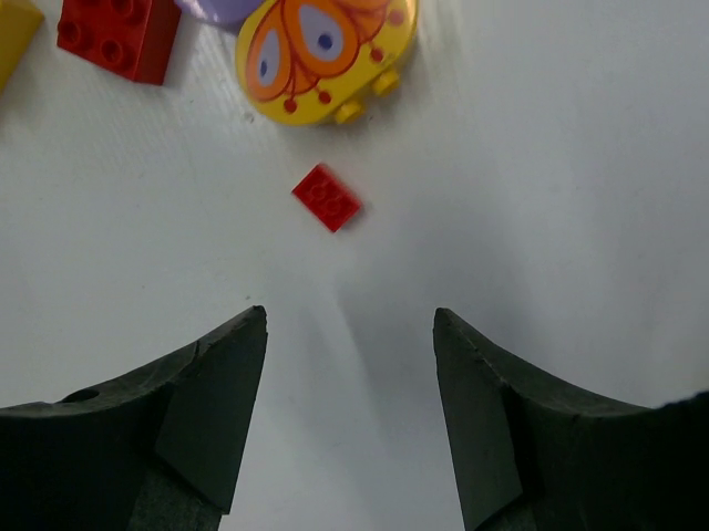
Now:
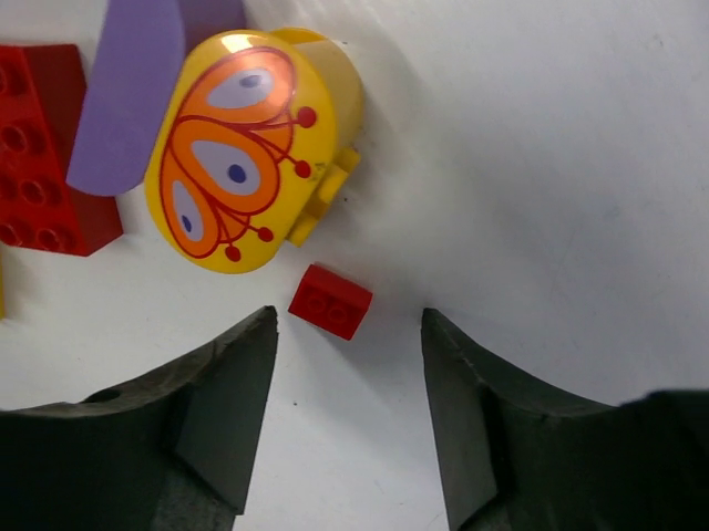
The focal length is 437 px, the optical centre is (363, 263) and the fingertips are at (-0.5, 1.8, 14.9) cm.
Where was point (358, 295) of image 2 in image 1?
[353, 197]
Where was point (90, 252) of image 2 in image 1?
[138, 80]
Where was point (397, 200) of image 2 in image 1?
[409, 130]
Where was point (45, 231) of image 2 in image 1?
[112, 42]
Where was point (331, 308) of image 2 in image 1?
[329, 199]
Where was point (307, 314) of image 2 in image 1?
[306, 199]
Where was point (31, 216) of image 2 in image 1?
[103, 25]
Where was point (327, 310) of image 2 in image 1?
[325, 200]
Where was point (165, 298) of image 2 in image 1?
[170, 159]
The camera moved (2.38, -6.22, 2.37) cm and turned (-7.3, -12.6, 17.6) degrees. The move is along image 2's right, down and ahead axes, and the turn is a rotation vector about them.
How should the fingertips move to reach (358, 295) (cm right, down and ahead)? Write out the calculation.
Same point in image 1: (353, 197)
Lens distortion: small
Without the rotation = (353, 197) rotated by (7.3, 12.6, -17.6) degrees = (421, 129)
Disparity in y = 129 − 295 = -166 px
Pixels from centre = 129 − 263 = -134 px
Depth = (focal length × move down − pixels from centre × move ahead) / disparity = (437 × (-6.22) − (-134) × 2.37) / (-166) = (-2718.14 − (-317.58)) / (-166) = -2400.56 / (-166) = 14.5 cm
Right of the camera = (x − centre x) × depth / focal length = (358 − 363) × 14.5 / 437 = -0.2 cm
Down from the camera = (y − centre y) × depth / focal length = (295 − 263) × 14.5 / 437 = 1.1 cm
From the fingertips = (right, down, depth) − fingertips = (-0.2, 1.1, 14.5) − (-0.5, 1.8, 14.9) = (0.3, -0.7, -0.4) cm
If I closed now, would that point be between the fingertips? yes
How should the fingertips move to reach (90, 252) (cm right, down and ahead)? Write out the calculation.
Same point in image 1: (138, 80)
Lens distortion: small
Without the rotation = (138, 80) rotated by (7.3, 12.6, -17.6) degrees = (190, 94)
Disparity in y = 94 − 252 = -158 px
Pixels from centre = 94 − 263 = -169 px
Depth = (focal length × move down − pixels from centre × move ahead) / disparity = (437 × (-6.22) − (-169) × 2.37) / (-158) = (-2718.14 − (-400.53)) / (-158) = -2317.61 / (-158) = 14.7 cm
Right of the camera = (x − centre x) × depth / focal length = (90 − 363) × 14.7 / 437 = -9.2 cm
Down from the camera = (y − centre y) × depth / focal length = (252 − 263) × 14.7 / 437 = -0.4 cm
From the fingertips = (right, down, depth) − fingertips = (-9.2, -0.4, 14.7) − (-0.5, 1.8, 14.9) = (-8.7, -2.2, -0.2) cm
If I closed now, would that point be between the fingertips? no
